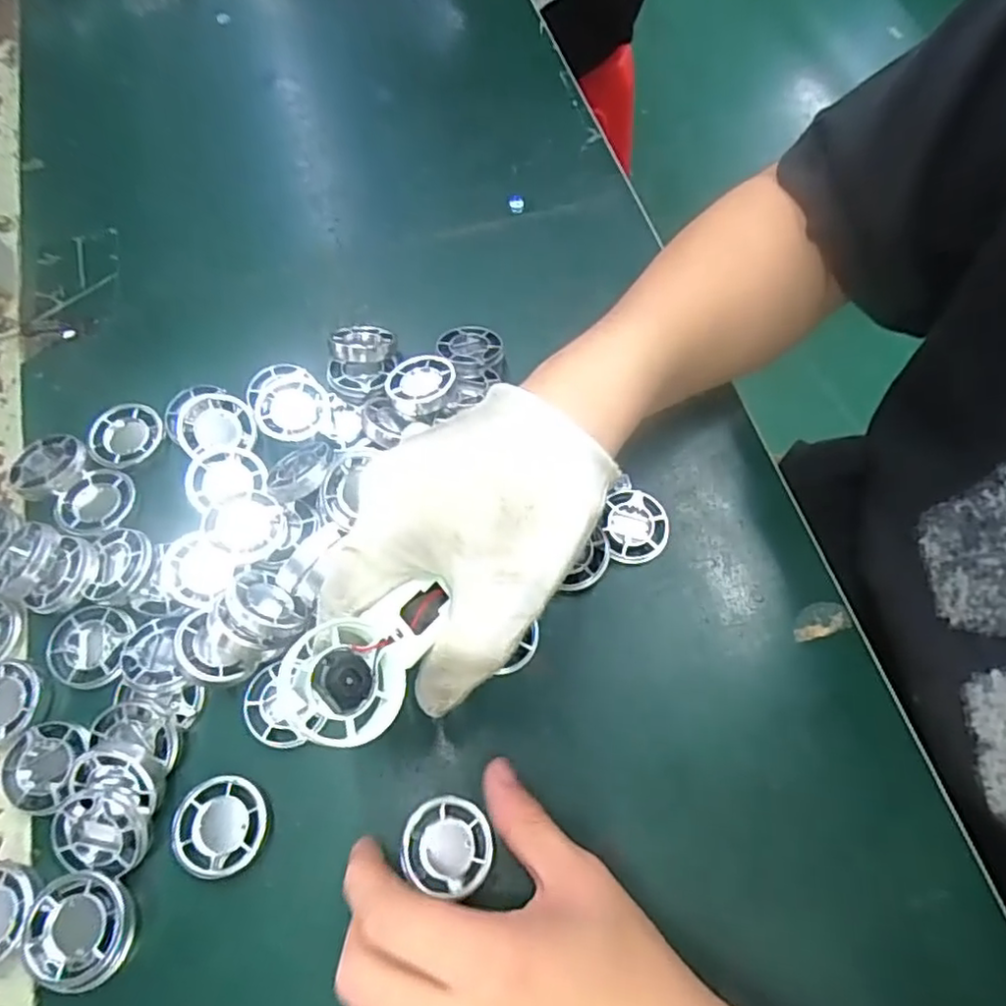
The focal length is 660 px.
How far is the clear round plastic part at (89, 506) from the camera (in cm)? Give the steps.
Opposite edges: (55, 502), (135, 502)
Real span ≈ 4.1 cm
Span in pixels = 135 - 55 = 80 px
Distance from the camera = focal length × real span / span in pixels = 660 × 4.1 / 80 = 33.8 cm
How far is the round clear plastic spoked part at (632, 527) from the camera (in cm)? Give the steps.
Opposite edges: (634, 488), (634, 565)
Real span ≈ 4.0 cm
Span in pixels = 565 - 488 = 77 px
Distance from the camera = focal length × real span / span in pixels = 660 × 4.0 / 77 = 34.3 cm
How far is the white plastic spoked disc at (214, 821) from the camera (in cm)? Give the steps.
Opposite edges: (220, 775), (220, 880)
Real span ≈ 4.6 cm
Span in pixels = 880 - 775 = 105 px
Distance from the camera = focal length × real span / span in pixels = 660 × 4.6 / 105 = 28.9 cm
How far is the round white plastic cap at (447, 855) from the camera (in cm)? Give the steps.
Opposite edges: (447, 795), (447, 900)
Real span ≈ 4.5 cm
Span in pixels = 900 - 795 = 105 px
Distance from the camera = focal length × real span / span in pixels = 660 × 4.5 / 105 = 28.3 cm
